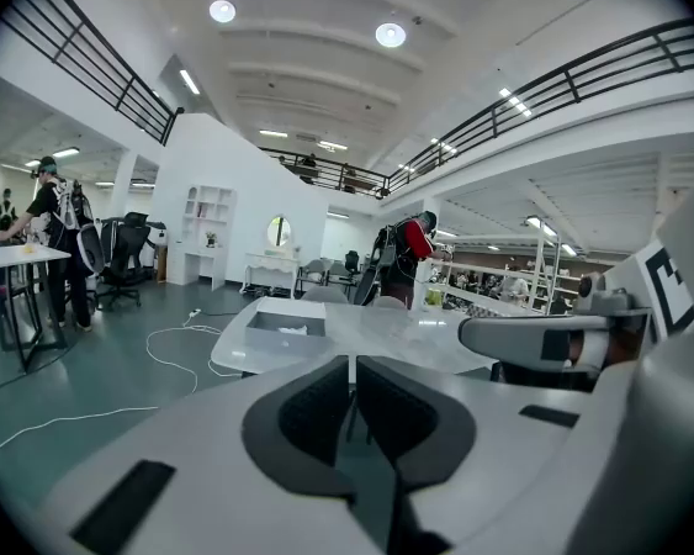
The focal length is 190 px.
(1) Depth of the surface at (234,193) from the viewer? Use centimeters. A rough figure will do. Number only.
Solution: 318
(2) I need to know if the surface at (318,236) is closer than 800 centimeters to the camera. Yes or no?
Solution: Yes
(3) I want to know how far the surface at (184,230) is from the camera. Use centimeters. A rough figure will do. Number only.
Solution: 297
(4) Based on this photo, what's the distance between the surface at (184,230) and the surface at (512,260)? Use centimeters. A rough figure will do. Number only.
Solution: 974
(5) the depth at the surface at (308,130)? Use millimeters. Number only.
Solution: 6505
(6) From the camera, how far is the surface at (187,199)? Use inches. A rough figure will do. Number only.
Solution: 112
